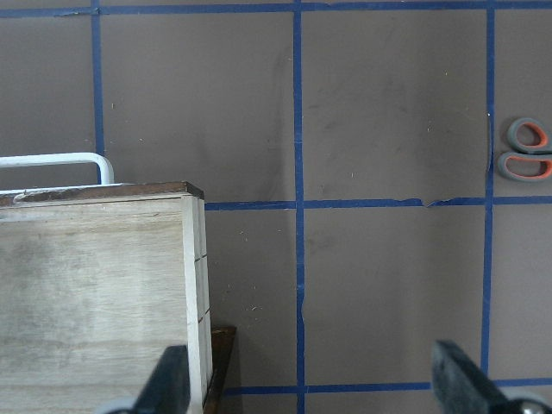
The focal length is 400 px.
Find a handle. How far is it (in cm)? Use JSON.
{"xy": [511, 176], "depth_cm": 48.8}
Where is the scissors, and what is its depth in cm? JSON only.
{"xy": [537, 153], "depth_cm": 49.3}
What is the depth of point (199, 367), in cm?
33.3
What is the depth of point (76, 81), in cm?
48.2
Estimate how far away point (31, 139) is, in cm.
48.7
